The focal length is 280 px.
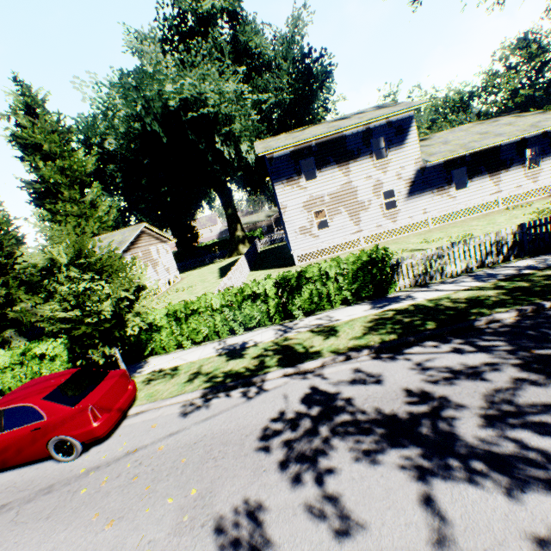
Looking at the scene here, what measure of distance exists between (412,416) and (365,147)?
721 inches

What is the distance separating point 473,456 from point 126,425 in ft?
24.4

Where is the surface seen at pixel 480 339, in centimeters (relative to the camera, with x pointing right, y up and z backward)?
(476, -149, -639)

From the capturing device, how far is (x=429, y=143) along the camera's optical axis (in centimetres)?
2147

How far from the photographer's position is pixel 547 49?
75500 millimetres

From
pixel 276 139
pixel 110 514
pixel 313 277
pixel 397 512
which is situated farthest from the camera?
pixel 276 139

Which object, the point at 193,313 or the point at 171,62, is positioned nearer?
the point at 193,313

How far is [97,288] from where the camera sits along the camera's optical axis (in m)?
6.97

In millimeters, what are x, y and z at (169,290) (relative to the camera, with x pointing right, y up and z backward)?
(-10330, -1464, -26766)

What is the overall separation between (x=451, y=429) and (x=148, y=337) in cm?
992

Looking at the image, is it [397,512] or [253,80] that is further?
[253,80]

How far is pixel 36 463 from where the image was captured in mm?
6574

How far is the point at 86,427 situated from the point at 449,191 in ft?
76.0

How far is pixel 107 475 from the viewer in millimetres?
5547

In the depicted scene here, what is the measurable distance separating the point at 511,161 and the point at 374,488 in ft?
78.4

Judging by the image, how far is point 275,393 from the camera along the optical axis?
6613 millimetres

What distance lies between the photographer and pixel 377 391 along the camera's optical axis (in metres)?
5.70

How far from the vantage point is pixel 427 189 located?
63.8ft

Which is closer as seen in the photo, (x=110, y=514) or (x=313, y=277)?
(x=110, y=514)

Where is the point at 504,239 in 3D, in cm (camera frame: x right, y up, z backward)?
(832, 130, -1002)

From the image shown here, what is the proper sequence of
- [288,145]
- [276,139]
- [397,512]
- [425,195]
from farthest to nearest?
[276,139], [425,195], [288,145], [397,512]

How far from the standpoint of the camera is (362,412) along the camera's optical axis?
5.26m

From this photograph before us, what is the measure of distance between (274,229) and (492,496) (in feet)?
223
